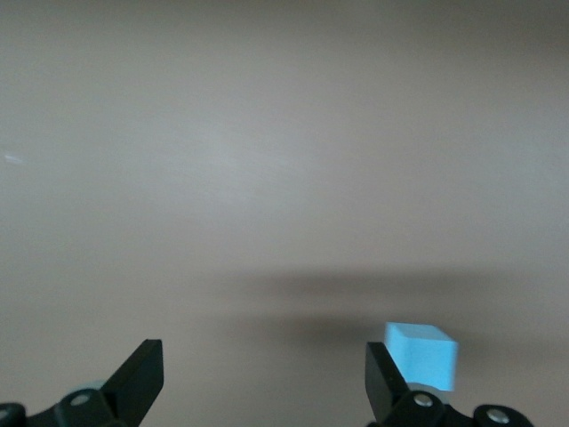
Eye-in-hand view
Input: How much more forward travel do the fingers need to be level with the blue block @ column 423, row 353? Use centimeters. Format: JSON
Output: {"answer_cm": 21.3}
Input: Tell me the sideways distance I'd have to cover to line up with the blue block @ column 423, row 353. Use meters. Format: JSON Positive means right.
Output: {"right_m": 0.163}
